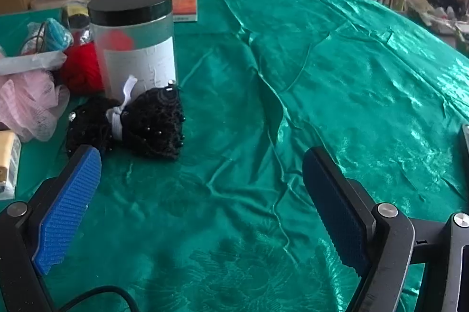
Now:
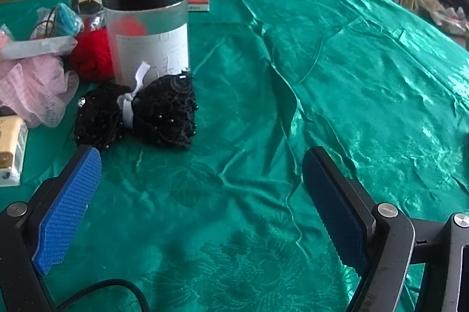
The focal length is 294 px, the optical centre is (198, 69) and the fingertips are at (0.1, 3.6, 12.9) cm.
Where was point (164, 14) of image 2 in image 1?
[150, 29]
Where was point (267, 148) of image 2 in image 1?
[254, 156]
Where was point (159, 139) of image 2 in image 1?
[148, 150]
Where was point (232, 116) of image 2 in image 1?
[219, 125]
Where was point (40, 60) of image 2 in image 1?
[31, 76]
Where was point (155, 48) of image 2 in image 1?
[142, 62]
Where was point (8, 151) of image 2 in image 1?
[2, 166]
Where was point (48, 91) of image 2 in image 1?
[39, 106]
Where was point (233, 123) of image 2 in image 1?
[221, 133]
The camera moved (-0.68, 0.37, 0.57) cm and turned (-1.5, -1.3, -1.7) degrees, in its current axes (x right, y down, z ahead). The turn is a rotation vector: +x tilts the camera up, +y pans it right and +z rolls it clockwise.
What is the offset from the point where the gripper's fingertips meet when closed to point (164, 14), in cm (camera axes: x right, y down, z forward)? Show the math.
In image 1: (150, 29)
Lens distortion: small
Corrected for the turn = (150, 29) rotated by (1.5, 1.3, 1.7) degrees = (158, 20)
Shift in x = 158 - 164 = -6 px, too small to triangulate
Estimated depth ≈ 25.4 cm
Right of the camera = (x - centre x) * depth / focal length = (164 - 198) * 25.4 / 294 = -2.9 cm
Down from the camera = (y - centre y) * depth / focal length = (14 - 69) * 25.4 / 294 = -4.8 cm
Offset = (right, down, depth) - fingertips = (-2.9, -4.8, 25.4) - (0.1, 3.6, 12.9) = (-3.0, -8.4, 12.5) cm
Between the fingers? no
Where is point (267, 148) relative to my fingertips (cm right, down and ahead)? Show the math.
In image 1: (254, 156)
Lens distortion: small
Corrected for the turn = (254, 156) rotated by (1.5, 1.3, 1.7) degrees = (258, 150)
Shift in x = 258 - 267 = -9 px, too small to triangulate
Estimated depth ≈ 24.2 cm
Right of the camera ≈ 6.0 cm
Down from the camera ≈ 6.8 cm
Offset = (right, down, depth) - fingertips = (6.0, 6.8, 24.2) - (0.1, 3.6, 12.9) = (5.9, 3.2, 11.3) cm
Between the fingers? no
